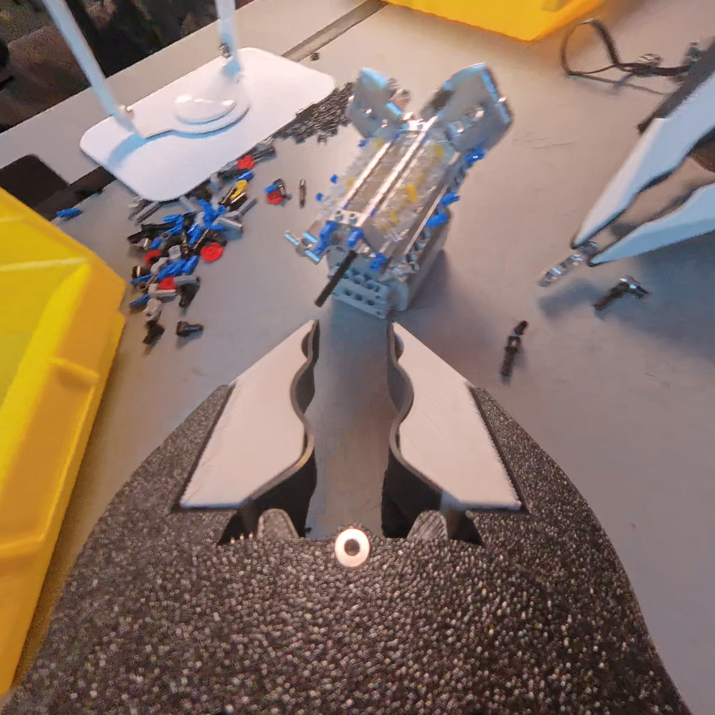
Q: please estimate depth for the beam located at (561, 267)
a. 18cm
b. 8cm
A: a
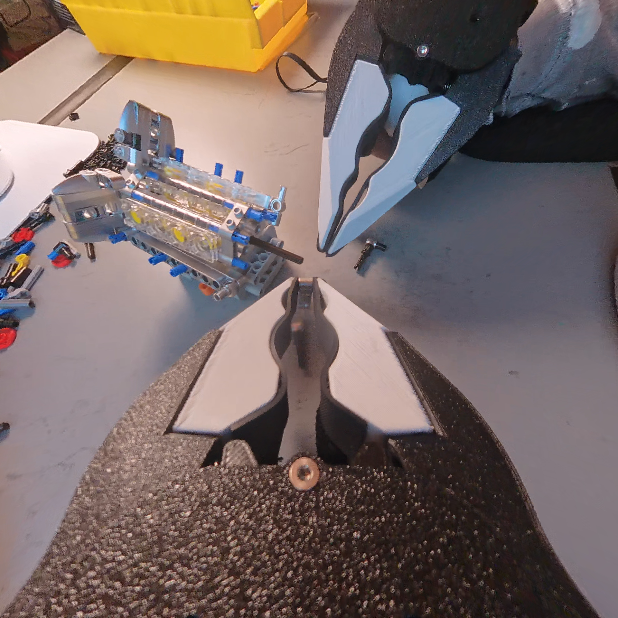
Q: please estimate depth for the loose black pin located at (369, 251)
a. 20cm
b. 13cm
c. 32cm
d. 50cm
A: a
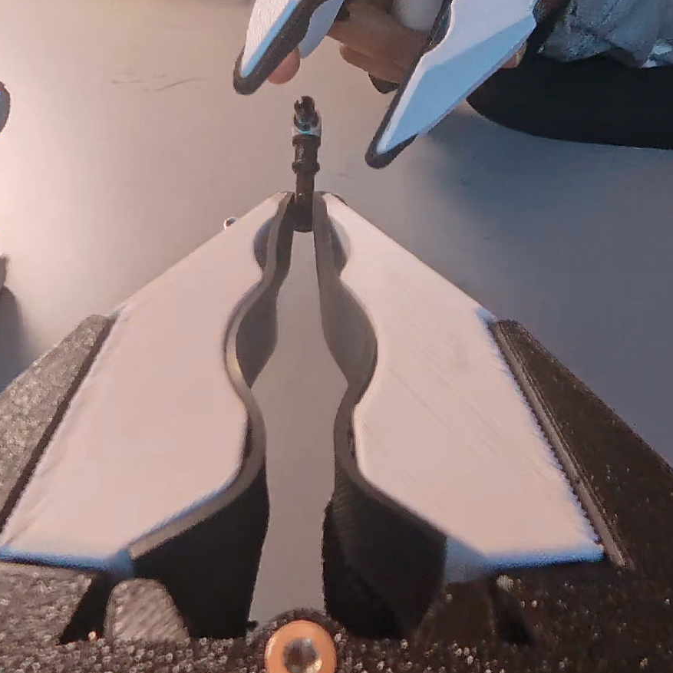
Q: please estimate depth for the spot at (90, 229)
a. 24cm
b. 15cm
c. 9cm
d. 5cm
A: a
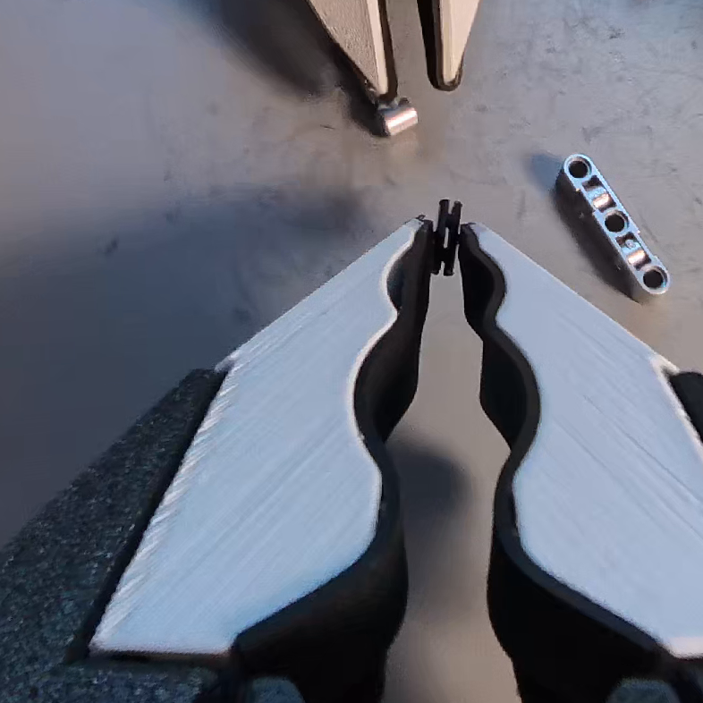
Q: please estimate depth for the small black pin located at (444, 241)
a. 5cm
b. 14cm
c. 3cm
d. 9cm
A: b
